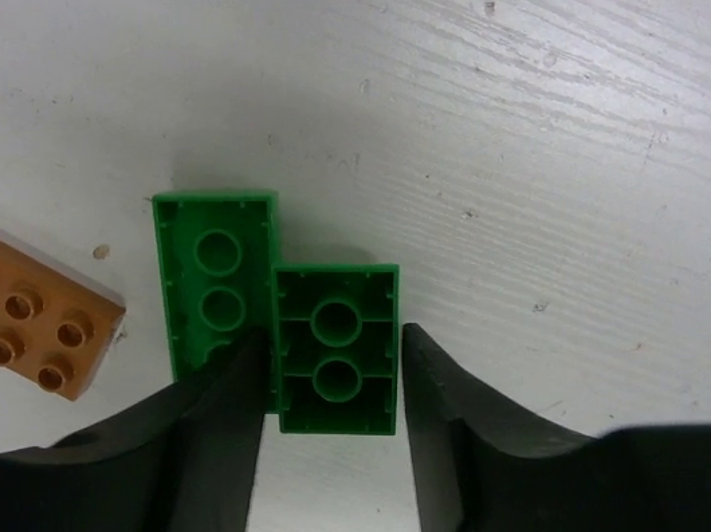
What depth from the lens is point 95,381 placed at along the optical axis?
165mm

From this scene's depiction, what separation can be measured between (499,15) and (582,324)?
8.9 centimetres

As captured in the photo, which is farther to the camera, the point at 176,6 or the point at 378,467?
the point at 378,467

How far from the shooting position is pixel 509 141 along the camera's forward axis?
0.461ft

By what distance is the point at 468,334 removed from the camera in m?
0.16

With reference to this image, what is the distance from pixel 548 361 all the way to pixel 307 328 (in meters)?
0.07

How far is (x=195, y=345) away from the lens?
0.15m

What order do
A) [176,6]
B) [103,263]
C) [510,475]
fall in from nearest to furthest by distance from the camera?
[510,475], [176,6], [103,263]

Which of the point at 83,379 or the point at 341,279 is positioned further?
the point at 83,379

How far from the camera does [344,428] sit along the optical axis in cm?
14.1

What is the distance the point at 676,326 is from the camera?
0.505 ft

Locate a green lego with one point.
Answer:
[336, 346]

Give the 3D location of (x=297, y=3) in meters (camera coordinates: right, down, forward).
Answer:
(-0.015, -0.066, 0.133)

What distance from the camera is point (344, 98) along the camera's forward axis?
13.9 cm

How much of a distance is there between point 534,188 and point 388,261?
0.147ft

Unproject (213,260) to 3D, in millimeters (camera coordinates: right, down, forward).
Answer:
(-37, -1, 138)

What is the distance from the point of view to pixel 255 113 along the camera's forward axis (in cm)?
14.1

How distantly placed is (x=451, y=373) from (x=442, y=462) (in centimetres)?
3.7

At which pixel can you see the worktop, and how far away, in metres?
(566, 144), 0.140 metres
